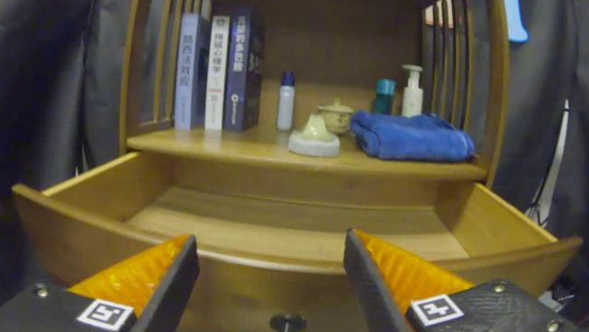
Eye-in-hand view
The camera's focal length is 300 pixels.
Of pixel (278, 29) and the light wooden drawer at (285, 222), the one sitting further away is pixel (278, 29).
Pixel (109, 292) appears at a camera distance of 83 mm.
Pixel (109, 292) and the light wooden drawer at (285, 222) are 374 mm apart.
Seen from the camera, pixel (81, 150) lies at a depth of 671 mm.
Between pixel (227, 242) and pixel (300, 38), the one closer to the camera is pixel (227, 242).
Pixel (520, 184) has a depth from the camera of 815 mm.
